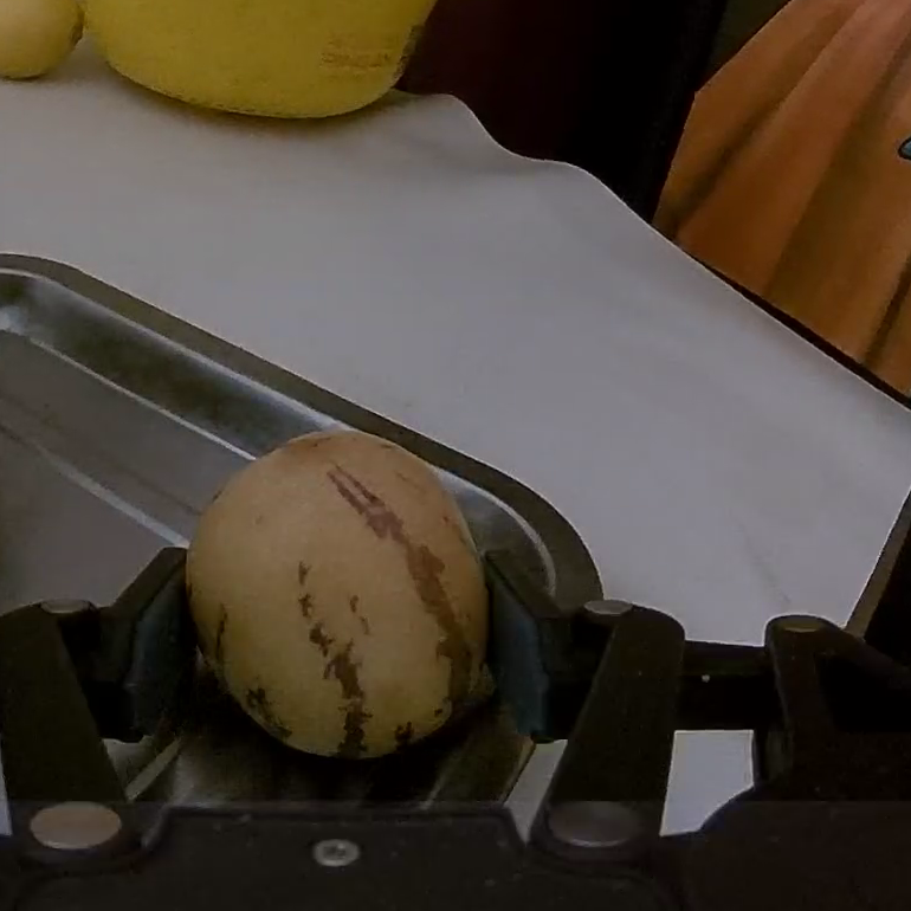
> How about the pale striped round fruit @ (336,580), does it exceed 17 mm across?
yes
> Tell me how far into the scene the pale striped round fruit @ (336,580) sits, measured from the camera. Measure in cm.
11.4 cm
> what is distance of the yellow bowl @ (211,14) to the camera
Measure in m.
0.365 m
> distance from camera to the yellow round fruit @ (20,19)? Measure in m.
0.393 m
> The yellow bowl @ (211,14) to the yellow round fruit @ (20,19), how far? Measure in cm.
10.5 cm
